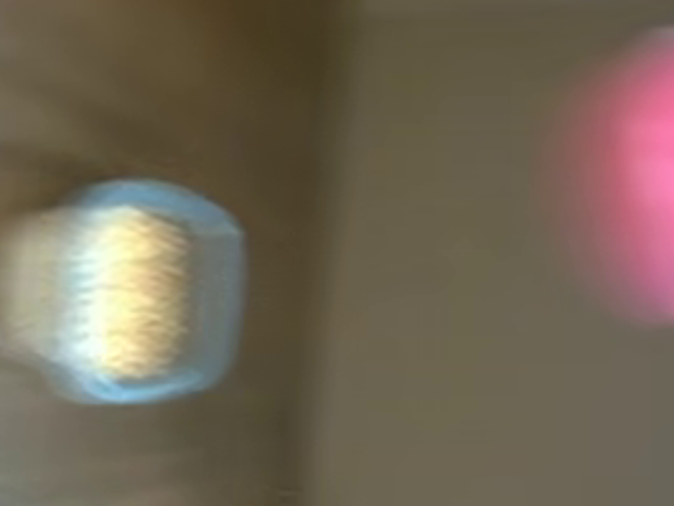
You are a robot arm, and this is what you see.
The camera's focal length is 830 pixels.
depth of pixel column 484, row 349
Answer in cm.
84.7 cm.
How far does the camera sit from pixel column 637, row 395 in cm?
80.4 cm.
For pixel column 250, row 448 and pixel column 120, row 301, which is farther from the camera?
Pixel column 250, row 448.
In three-dimensional space, how far apart are pixel column 120, row 301 and pixel column 100, row 474 in cm?
16.2 cm.
Pixel column 484, row 349 from pixel column 192, row 113, distance in cm?
40.2 cm.
